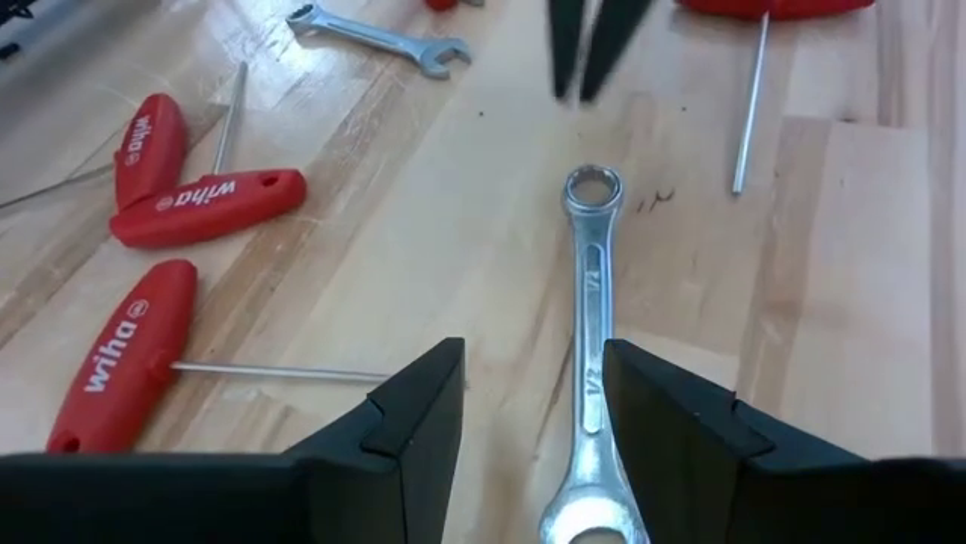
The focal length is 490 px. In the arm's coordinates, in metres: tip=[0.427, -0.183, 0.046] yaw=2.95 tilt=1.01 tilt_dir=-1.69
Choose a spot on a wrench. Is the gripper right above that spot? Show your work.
Wrench: pixel (592, 506)
Spot straight below the gripper: (537, 422)
Error right in the image ≈ 0.011 m
Error up in the image ≈ -0.022 m
Image right, in the arm's axes = (cos(yaw), sin(yaw)) = (cos(2.95), sin(2.95)) = (-0.982, 0.190)
Image up, in the arm's axes = (-sin(yaw), cos(yaw)) = (-0.190, -0.982)
Move = error right × image right + error up × image up = 0.011 × (-0.982, 0.190) + (-0.022) × (-0.190, -0.982) = (-0.007, 0.024) m
Target = tip + move = (0.427, -0.183) + (-0.007, 0.024) = (0.420, -0.159) m
Distance to move = √((-0.007)² + 0.024²) = 0.025 m
Lined up (within 0.02 m)? 0.025 ≥ 0.02, so no
